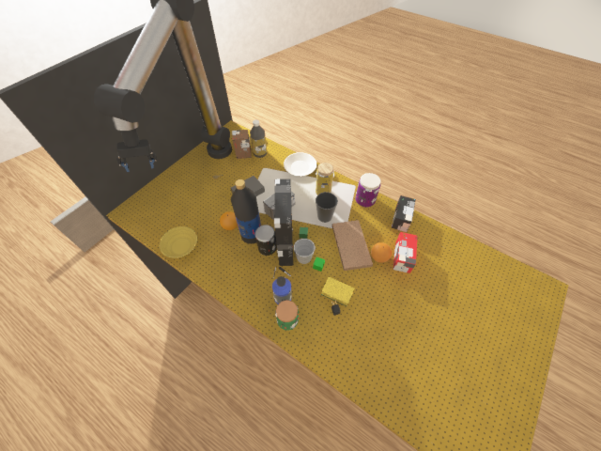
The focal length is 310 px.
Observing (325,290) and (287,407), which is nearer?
(325,290)

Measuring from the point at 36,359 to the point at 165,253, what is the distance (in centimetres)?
143.3

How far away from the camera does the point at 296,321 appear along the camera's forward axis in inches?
40.52

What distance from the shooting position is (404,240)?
118.2cm

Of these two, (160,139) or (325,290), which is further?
(160,139)

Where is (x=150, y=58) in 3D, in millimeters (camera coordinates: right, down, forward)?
(-457, -508, 958)

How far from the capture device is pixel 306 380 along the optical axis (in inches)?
71.35

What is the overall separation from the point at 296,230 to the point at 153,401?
1.33 metres

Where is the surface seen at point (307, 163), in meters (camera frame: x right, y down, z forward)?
(0.034, -0.300, 1.509)

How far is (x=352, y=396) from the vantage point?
37.35 inches

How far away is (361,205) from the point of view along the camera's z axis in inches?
53.40

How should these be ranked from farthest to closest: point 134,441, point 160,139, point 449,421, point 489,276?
point 134,441, point 160,139, point 489,276, point 449,421

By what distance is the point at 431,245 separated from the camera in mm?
1252

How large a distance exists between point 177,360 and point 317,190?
134.9 cm

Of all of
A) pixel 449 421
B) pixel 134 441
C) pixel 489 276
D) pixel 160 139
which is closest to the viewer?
pixel 449 421

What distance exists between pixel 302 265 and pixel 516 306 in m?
0.77

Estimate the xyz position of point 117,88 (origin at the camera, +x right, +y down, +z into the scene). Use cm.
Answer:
(-53.1, -39.7, 91.4)

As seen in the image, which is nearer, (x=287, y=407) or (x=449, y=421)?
(x=449, y=421)

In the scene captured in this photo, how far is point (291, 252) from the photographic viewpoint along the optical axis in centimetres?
111.5

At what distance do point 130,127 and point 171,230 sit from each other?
16.86 inches

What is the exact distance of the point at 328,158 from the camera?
2.85 m

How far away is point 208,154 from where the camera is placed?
153.2 cm

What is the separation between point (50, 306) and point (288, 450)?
1754 mm
